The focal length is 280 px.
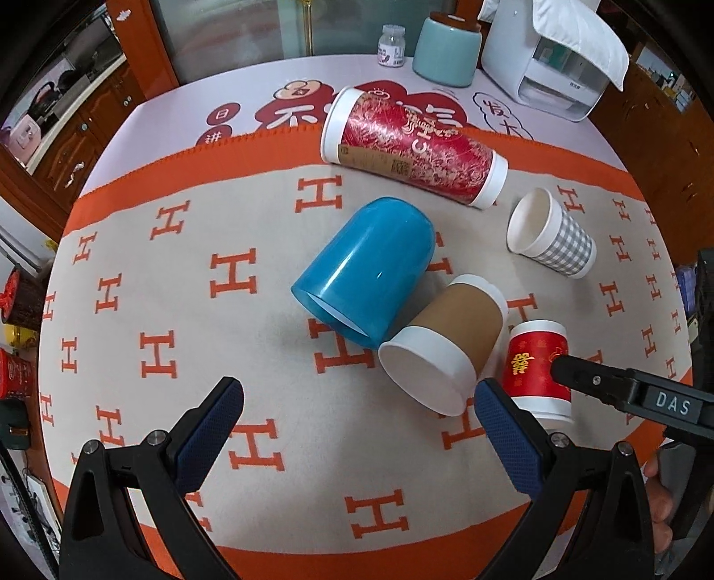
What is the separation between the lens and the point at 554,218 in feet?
0.597

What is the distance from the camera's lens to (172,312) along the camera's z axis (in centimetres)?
21.2

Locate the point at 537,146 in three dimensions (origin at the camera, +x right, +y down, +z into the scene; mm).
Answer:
(286, -246, 308)

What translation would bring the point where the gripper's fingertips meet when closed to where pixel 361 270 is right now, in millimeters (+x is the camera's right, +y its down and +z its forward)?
(4, -54, 37)

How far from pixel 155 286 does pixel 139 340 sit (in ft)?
0.184

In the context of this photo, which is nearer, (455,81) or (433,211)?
(433,211)

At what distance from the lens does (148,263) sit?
22.6cm

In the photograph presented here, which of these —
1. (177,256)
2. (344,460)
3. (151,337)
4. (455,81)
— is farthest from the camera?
(455,81)

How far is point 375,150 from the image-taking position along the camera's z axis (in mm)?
211

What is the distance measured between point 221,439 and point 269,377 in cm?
11.6

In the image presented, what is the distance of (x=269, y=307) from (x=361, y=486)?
162mm

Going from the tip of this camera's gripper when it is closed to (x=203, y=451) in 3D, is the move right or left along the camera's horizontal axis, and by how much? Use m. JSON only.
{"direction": "left", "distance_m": 0.051}

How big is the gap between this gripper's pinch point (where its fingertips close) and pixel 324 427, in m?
0.088

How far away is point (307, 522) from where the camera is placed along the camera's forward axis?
0.542 feet

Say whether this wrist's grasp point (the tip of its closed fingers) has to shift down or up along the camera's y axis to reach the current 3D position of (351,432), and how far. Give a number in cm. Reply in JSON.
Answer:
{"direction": "down", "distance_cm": 6.3}

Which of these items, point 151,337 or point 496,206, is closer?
point 151,337

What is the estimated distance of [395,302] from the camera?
177 mm

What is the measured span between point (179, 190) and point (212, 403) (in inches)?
11.21

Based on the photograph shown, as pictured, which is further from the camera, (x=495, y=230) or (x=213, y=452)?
(x=495, y=230)

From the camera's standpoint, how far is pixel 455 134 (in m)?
0.199

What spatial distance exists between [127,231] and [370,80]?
41.9 cm

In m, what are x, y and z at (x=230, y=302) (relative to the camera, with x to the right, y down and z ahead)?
(-0.107, 0.000, 0.217)

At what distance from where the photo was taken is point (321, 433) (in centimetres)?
19.0

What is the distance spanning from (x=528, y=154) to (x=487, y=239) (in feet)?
0.652

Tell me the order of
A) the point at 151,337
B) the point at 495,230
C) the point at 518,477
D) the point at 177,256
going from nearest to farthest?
the point at 518,477
the point at 151,337
the point at 177,256
the point at 495,230

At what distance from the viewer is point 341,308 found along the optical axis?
15.8cm

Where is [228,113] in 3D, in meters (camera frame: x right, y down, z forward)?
(-0.189, -0.283, 0.305)
